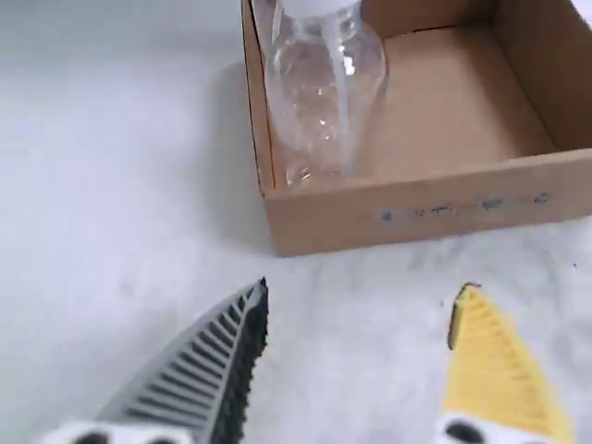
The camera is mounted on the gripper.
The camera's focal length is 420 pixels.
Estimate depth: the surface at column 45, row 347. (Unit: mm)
189 mm
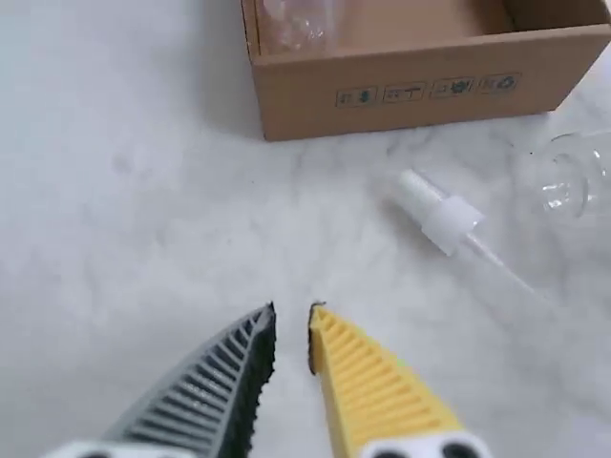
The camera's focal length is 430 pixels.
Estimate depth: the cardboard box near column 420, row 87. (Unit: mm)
200 mm
